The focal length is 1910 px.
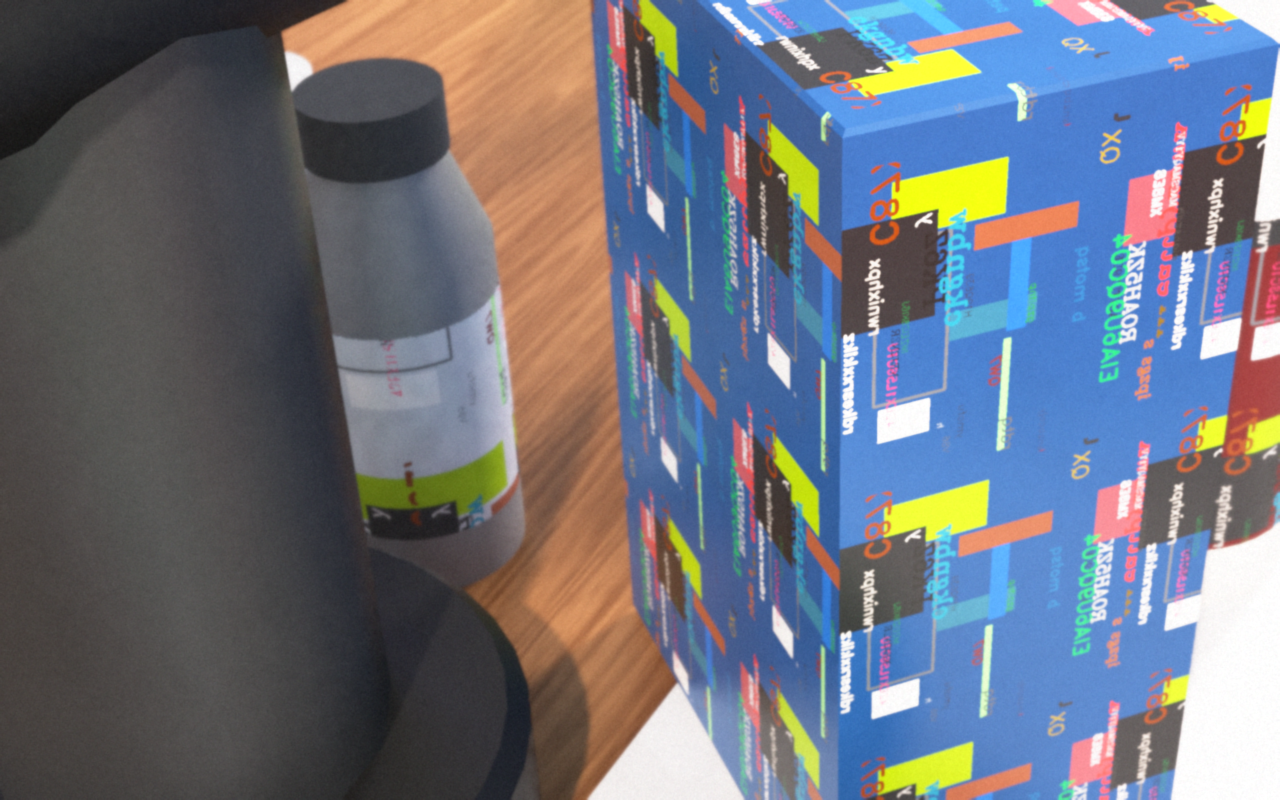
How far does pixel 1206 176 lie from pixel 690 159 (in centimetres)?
8.0

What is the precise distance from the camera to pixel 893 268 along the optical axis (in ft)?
0.84

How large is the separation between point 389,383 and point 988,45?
16.7 centimetres

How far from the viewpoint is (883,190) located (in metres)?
0.25

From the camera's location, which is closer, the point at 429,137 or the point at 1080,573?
the point at 1080,573

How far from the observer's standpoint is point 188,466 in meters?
0.27

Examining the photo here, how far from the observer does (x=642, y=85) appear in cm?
31.7

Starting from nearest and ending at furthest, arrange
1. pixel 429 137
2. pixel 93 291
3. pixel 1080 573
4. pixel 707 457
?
pixel 93 291 → pixel 1080 573 → pixel 707 457 → pixel 429 137

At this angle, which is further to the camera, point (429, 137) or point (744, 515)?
point (429, 137)

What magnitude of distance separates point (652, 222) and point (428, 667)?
90 millimetres

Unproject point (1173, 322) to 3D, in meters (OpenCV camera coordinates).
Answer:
(0.078, -0.011, 0.278)

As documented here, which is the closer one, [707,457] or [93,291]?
[93,291]

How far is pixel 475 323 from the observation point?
1.282 feet

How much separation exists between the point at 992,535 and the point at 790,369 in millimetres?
40

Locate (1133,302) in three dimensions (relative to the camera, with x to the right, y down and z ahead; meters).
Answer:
(0.071, -0.014, 0.273)

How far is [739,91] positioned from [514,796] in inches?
5.04

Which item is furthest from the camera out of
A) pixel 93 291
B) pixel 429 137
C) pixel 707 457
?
pixel 429 137

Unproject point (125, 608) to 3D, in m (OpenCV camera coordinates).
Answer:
(-0.075, 0.030, 0.279)

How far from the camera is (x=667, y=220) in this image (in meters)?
0.32

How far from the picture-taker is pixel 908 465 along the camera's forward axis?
0.901 ft

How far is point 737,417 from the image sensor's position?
1.017ft

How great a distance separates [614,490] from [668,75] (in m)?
0.16

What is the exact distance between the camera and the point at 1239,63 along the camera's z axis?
25.7 cm
